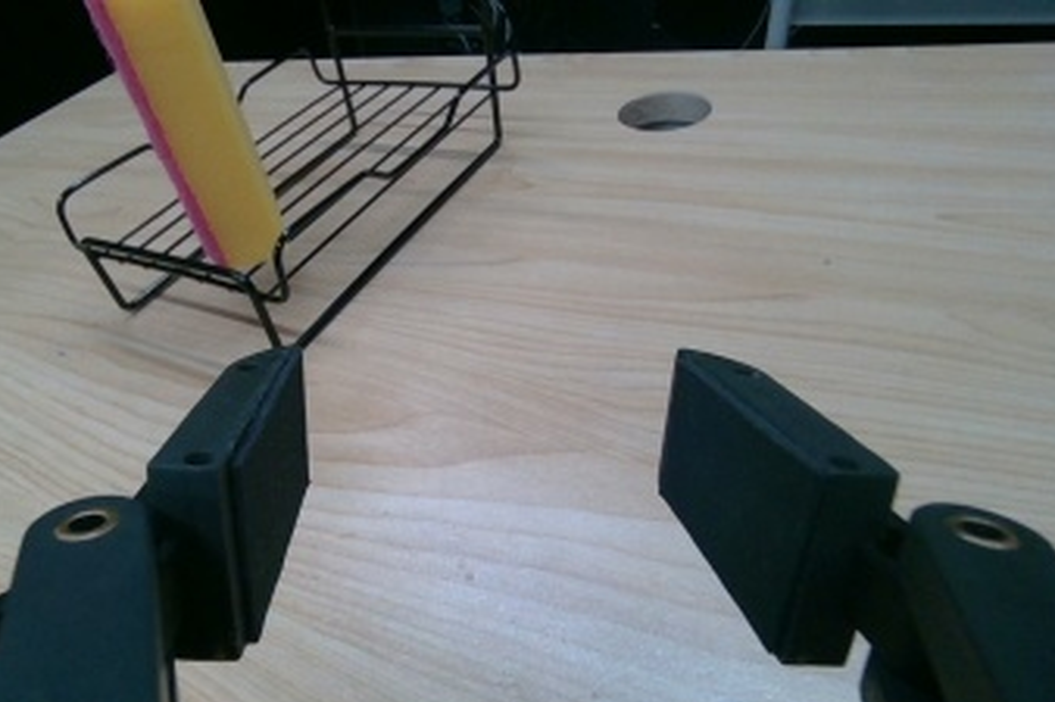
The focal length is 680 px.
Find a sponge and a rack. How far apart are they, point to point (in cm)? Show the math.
Sponge: pixel (157, 39), depth ≈ 21.4 cm
Rack: pixel (379, 126), depth ≈ 44.1 cm
Offset across the image ≈ 7.7 cm
Depth offset = 44.1 − 21.4 = 22.7 cm
Total distance = √(offset across the image² + depth offset²) = √(7.7² + 22.7²) = 24.0 cm
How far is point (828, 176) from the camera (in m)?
0.302
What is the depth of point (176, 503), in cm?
6.9
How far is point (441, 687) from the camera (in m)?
0.175
